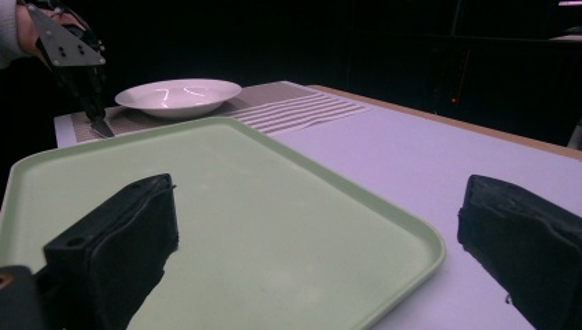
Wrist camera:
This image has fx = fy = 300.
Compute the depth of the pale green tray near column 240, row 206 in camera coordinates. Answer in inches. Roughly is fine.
11 inches.
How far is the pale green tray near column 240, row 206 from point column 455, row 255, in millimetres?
177 millimetres.
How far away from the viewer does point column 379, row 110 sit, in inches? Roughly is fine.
21 inches.
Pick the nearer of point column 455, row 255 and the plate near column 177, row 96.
Point column 455, row 255.
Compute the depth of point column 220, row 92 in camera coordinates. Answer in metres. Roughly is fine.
0.58 metres.
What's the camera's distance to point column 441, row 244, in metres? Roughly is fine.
0.21 metres.
